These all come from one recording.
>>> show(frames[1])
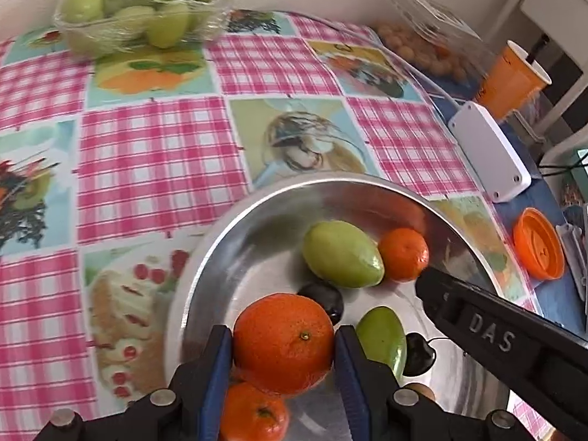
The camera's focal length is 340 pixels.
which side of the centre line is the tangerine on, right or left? Right
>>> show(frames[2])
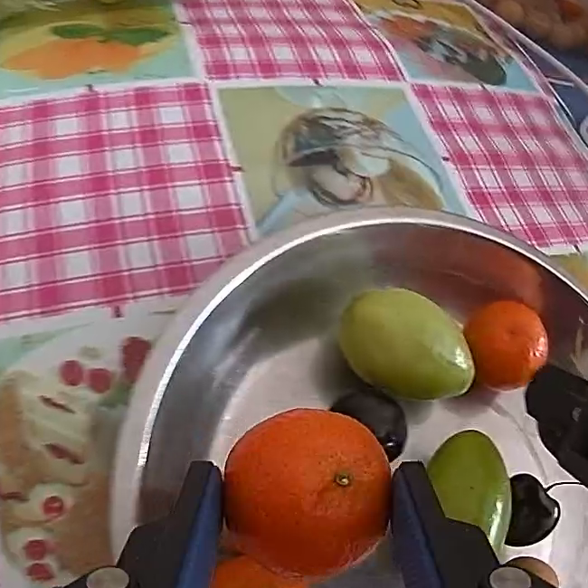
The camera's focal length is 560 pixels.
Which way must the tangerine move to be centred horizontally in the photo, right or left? Left
